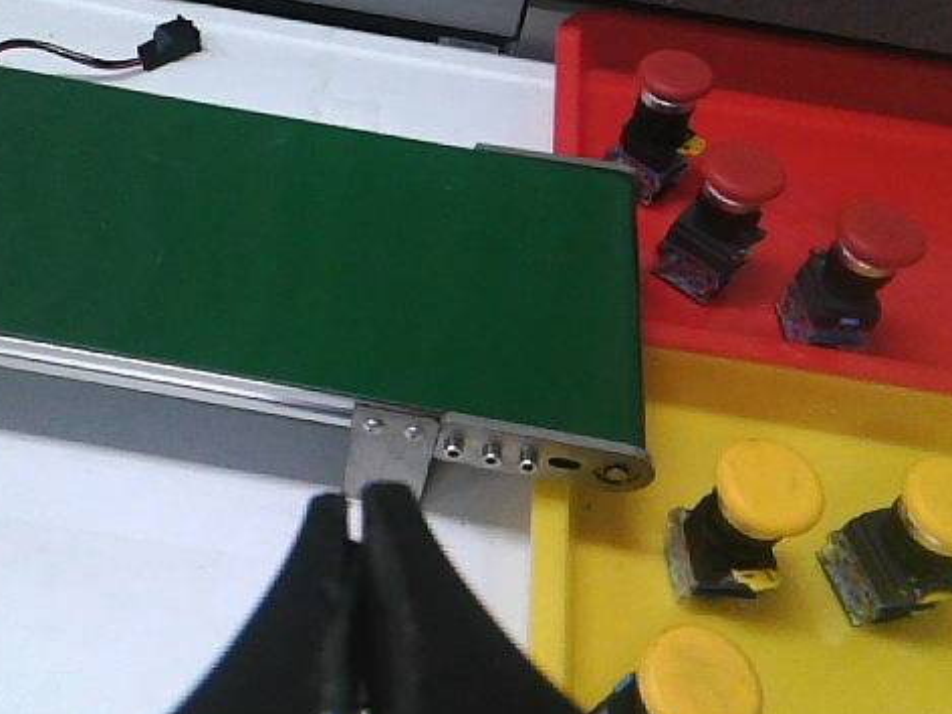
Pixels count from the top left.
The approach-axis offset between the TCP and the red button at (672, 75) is 407 mm.
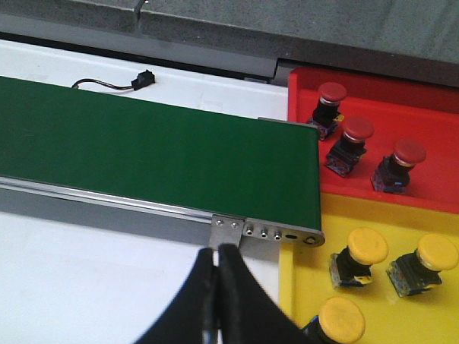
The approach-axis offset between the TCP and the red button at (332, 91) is 411 mm.
